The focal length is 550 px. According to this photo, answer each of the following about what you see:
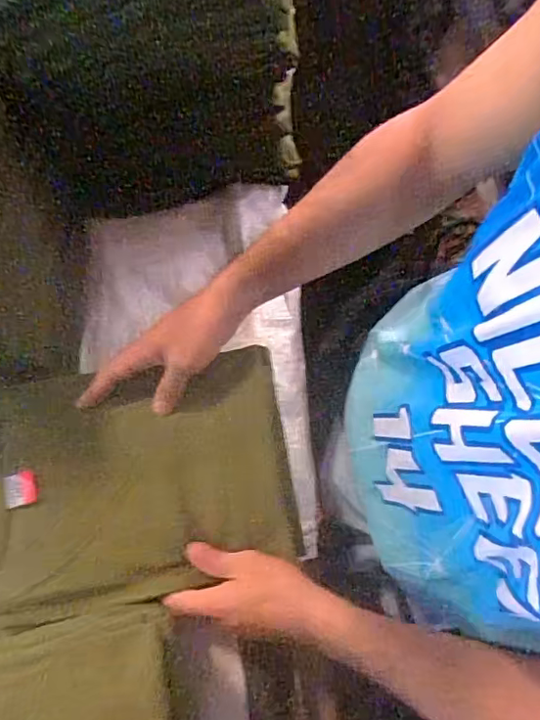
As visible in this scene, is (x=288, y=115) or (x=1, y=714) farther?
(x=288, y=115)

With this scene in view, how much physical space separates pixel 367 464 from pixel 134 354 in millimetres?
243

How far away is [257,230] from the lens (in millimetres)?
676

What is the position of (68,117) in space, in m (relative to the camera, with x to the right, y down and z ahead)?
(-0.207, -0.249, 0.579)

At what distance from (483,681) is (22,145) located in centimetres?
66.0

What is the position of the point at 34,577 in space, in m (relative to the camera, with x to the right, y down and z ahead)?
(-0.215, 0.199, 0.498)

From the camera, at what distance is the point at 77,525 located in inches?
20.38

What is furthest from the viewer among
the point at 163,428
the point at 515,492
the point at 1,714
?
the point at 163,428

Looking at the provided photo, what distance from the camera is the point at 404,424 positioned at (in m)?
0.413

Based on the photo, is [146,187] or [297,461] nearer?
[297,461]

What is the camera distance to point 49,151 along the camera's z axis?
23.74 inches

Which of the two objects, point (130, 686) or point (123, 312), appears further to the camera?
point (123, 312)

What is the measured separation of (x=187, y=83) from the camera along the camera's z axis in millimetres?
555

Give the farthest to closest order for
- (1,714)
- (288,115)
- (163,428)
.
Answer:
(288,115), (163,428), (1,714)

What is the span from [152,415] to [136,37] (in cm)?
34.5

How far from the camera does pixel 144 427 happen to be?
1.794ft

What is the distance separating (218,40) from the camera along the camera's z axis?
1.673 ft

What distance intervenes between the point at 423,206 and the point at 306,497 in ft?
1.044

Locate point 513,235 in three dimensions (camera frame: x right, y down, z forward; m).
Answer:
(0.125, -0.064, 0.281)

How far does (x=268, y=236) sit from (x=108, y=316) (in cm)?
25.0

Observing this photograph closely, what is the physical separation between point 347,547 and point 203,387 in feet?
0.857

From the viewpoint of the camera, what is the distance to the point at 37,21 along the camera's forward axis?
48.1cm

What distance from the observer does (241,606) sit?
46.7 cm
